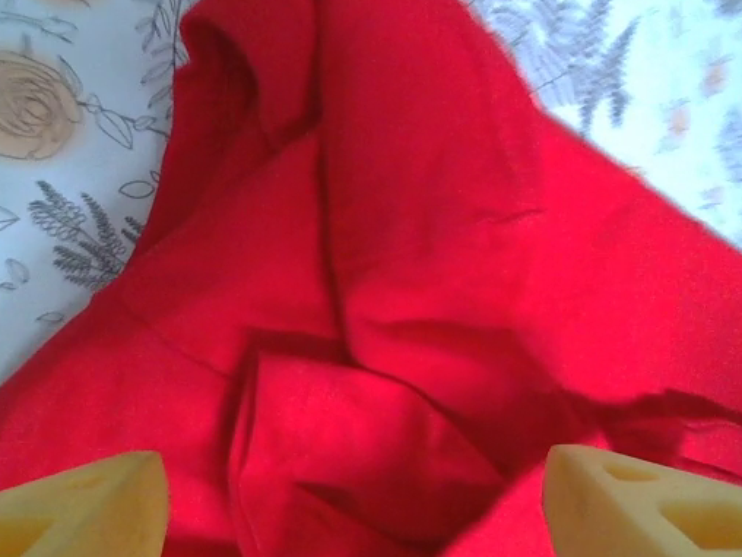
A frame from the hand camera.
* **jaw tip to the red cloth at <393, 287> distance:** 2.9 inches
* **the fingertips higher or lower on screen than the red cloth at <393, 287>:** lower
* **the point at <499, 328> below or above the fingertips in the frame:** above
